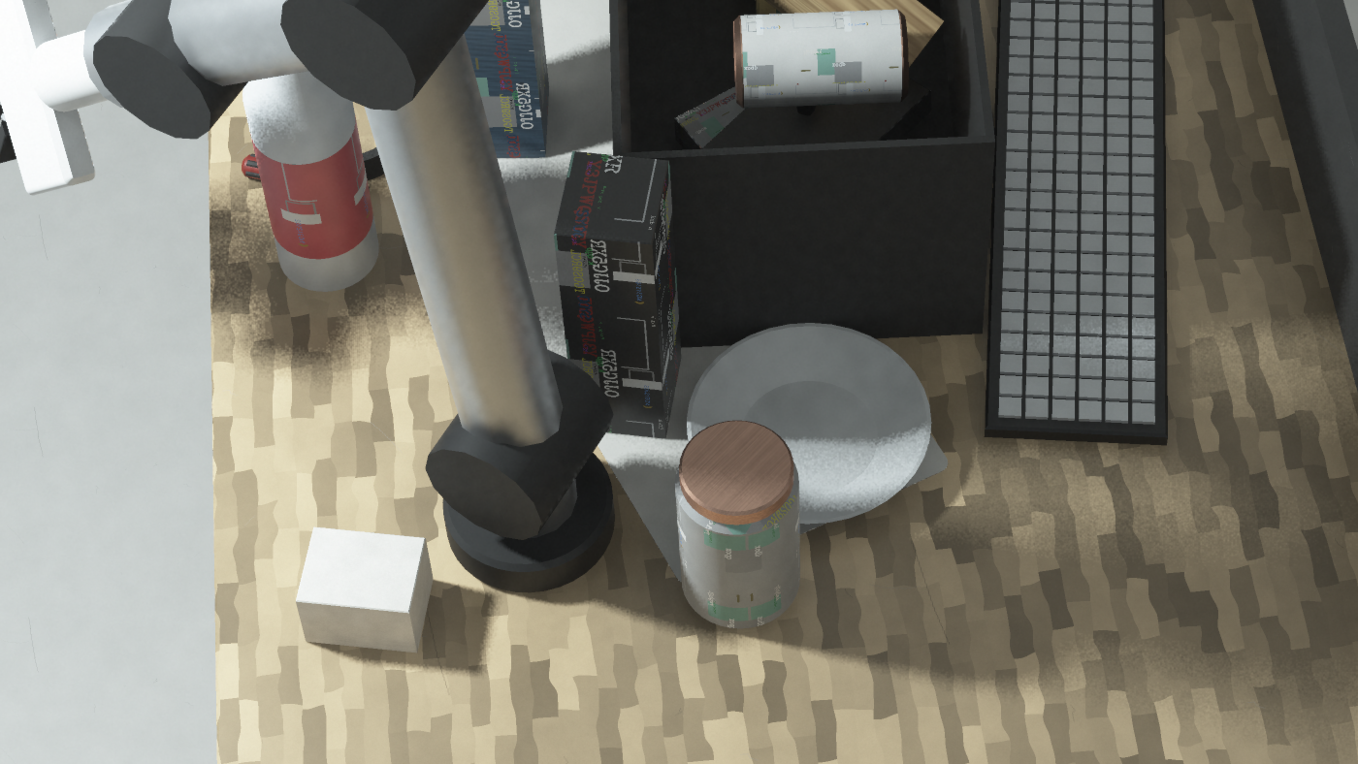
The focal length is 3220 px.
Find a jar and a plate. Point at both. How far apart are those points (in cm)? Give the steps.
Jar: pixel (738, 524), depth ≈ 211.9 cm
Plate: pixel (824, 411), depth ≈ 232.6 cm
Gap in the image plane ≈ 9.7 cm
Depth gap = 232.6 - 211.9 = 20.7 cm
Distance = √(gap in the image plane² + depth gap²) = √(9.7² + 20.7²) = 22.9 cm
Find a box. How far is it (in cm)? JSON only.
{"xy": [621, 285], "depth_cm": 217.8}
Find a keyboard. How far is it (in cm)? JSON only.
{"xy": [1079, 224], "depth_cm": 240.6}
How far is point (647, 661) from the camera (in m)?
2.216
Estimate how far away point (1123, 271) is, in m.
2.375
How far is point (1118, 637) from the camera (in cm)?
221.4
